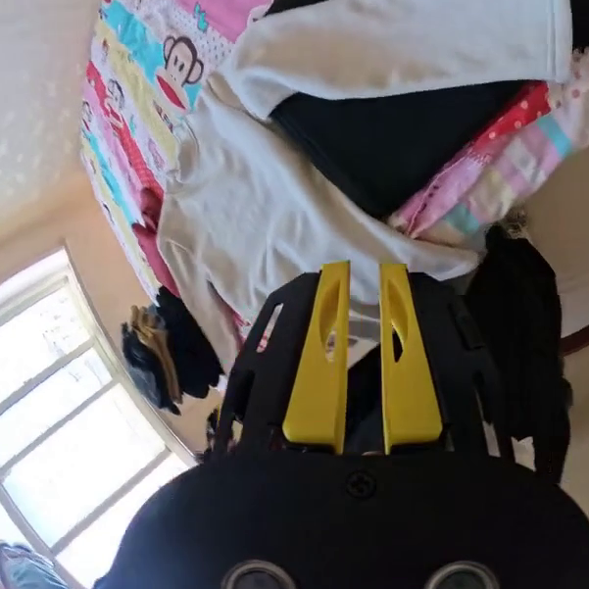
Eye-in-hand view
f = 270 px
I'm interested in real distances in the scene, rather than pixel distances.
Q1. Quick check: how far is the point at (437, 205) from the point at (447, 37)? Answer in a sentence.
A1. The distance separating the point at (437, 205) and the point at (447, 37) is roughly 169 millimetres.

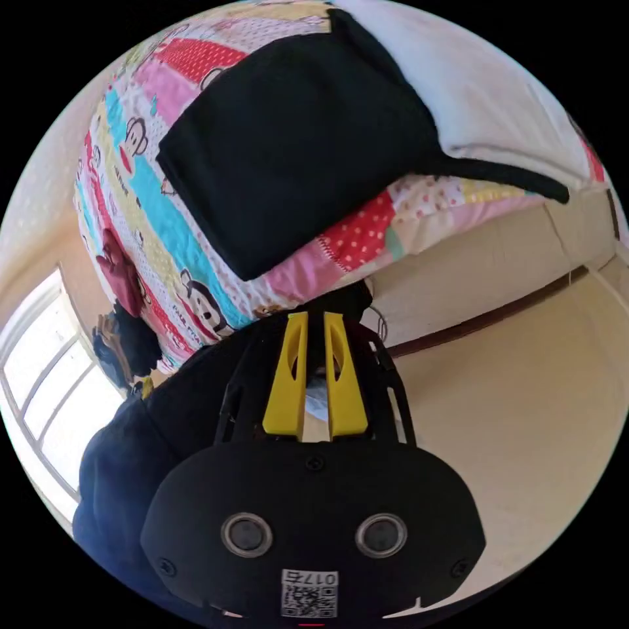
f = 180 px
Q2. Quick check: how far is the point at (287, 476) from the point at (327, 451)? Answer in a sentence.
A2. The distance separating the point at (287, 476) and the point at (327, 451) is roughly 14 millimetres.

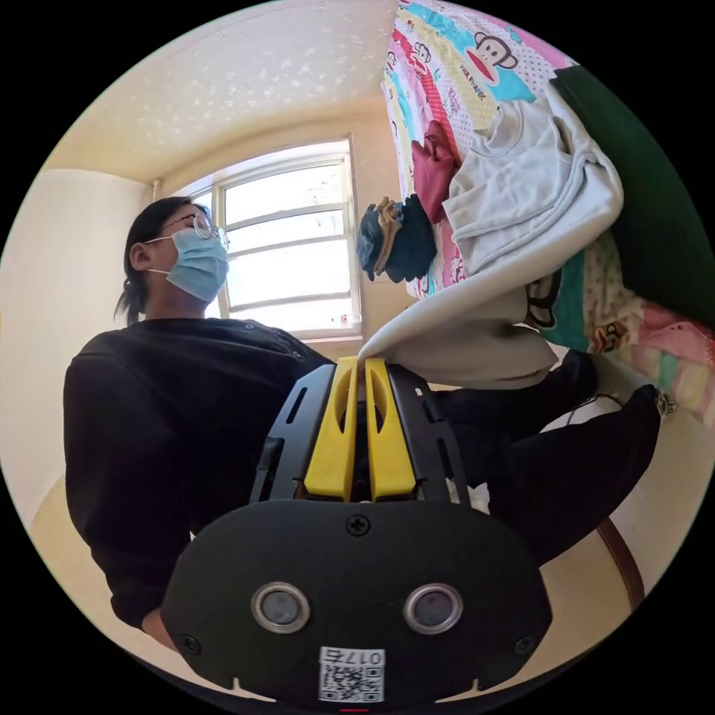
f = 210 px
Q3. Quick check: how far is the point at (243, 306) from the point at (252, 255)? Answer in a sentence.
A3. The distance separating the point at (243, 306) and the point at (252, 255) is roughly 532 millimetres.

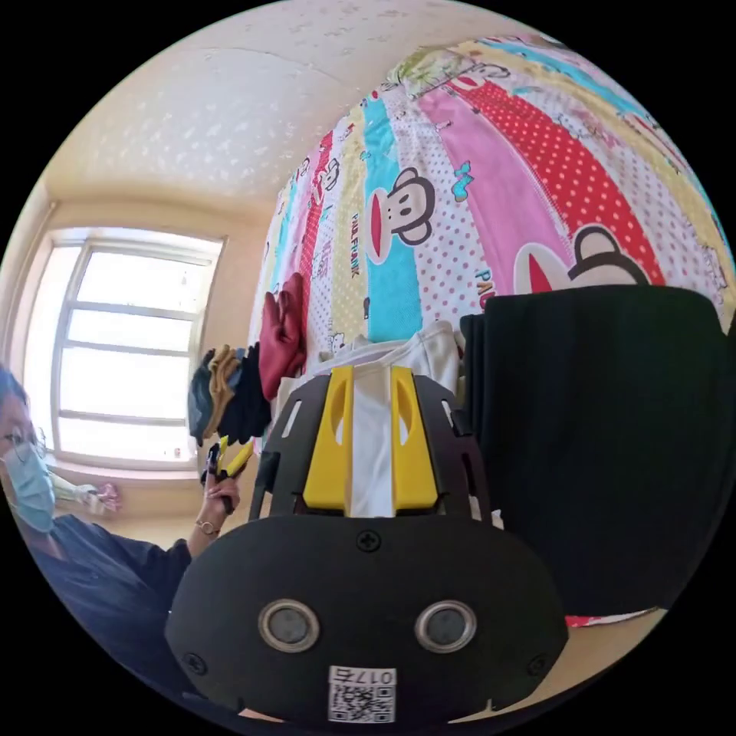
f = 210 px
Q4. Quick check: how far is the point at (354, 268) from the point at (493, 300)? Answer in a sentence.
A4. The distance separating the point at (354, 268) and the point at (493, 300) is roughly 313 millimetres.

